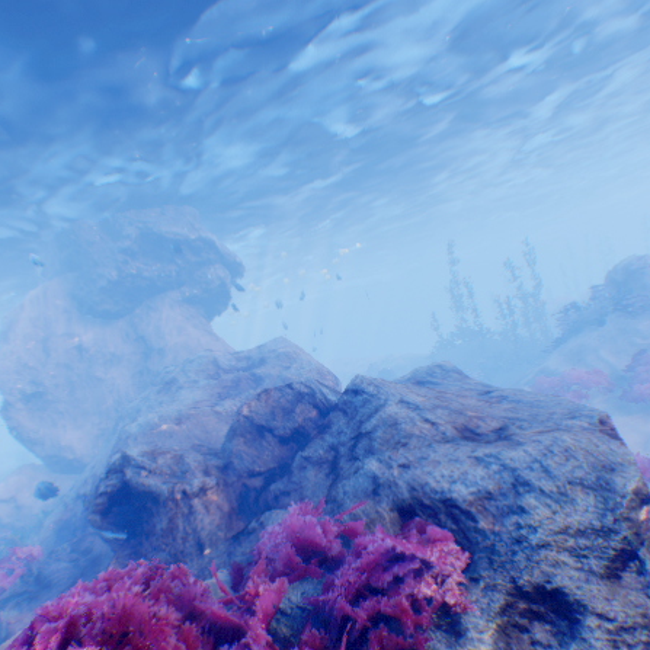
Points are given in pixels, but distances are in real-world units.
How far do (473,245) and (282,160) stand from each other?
5449cm

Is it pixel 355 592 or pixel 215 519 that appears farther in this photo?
pixel 215 519

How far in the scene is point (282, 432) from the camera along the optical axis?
8.51 m

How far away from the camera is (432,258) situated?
236 feet

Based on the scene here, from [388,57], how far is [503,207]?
34613 millimetres

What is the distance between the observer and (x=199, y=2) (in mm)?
11320

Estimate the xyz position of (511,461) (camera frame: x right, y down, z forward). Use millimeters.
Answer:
(1997, 1480, 4795)

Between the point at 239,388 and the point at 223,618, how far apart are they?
11.1 meters

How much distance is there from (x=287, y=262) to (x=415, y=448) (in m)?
38.9

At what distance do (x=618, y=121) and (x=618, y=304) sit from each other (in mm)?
16597

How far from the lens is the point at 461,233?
55.6 meters

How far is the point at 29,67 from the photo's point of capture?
11.8 m

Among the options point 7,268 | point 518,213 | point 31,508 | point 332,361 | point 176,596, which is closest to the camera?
point 176,596

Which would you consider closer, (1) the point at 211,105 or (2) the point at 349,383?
(2) the point at 349,383

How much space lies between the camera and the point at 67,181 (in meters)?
17.5

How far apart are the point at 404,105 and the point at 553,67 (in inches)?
240

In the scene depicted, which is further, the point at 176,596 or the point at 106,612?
the point at 176,596

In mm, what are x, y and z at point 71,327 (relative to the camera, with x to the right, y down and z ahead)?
(-10950, 264, 20556)

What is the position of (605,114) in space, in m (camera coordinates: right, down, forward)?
(15.51, -11.39, 26.96)

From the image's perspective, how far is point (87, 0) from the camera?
34.3ft

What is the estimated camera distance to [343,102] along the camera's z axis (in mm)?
17531

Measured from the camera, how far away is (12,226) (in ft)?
65.3

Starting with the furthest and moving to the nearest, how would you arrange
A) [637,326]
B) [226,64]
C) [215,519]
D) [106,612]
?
[637,326] → [226,64] → [215,519] → [106,612]
